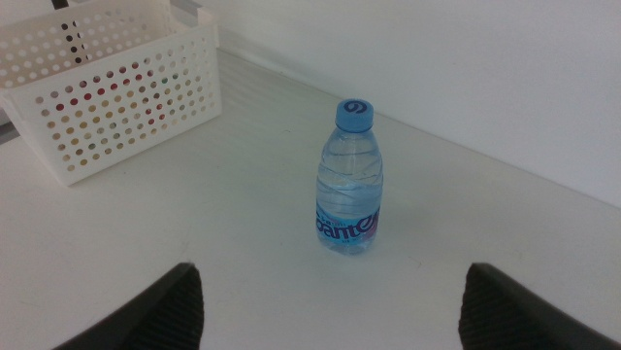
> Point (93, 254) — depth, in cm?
Approx. 46.7 centimeters
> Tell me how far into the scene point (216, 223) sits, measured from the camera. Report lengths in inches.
Approx. 19.7 inches
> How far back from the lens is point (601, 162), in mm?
Approx. 492 millimeters
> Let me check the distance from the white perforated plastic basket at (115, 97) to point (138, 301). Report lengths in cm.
Approx. 46.3 centimeters
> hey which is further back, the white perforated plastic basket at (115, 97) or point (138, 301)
The white perforated plastic basket at (115, 97)
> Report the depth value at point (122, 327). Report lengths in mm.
Approx. 82 millimeters
